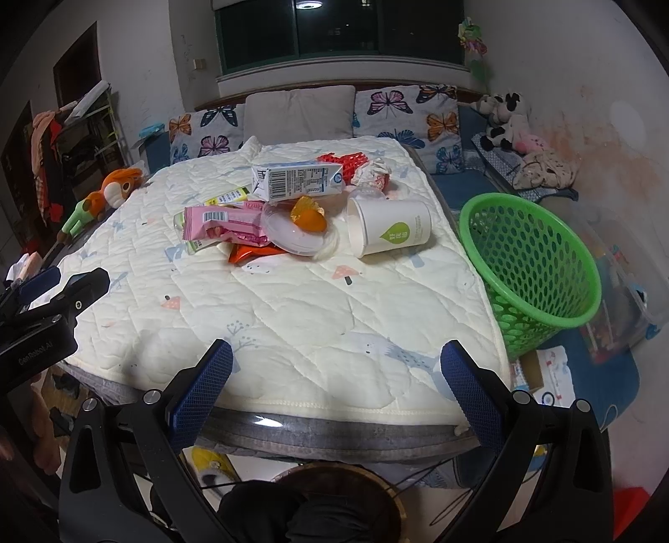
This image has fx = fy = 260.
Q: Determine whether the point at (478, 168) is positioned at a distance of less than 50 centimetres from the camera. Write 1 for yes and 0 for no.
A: 0
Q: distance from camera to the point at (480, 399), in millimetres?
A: It's 69 millimetres away.
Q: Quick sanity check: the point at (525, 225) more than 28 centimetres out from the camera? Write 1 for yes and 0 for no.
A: 1
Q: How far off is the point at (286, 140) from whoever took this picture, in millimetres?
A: I'd say 1141 millimetres.
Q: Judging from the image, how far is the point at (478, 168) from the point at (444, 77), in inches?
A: About 38.8 inches, straight-line.
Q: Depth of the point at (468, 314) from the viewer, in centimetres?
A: Depth: 22.9 centimetres.
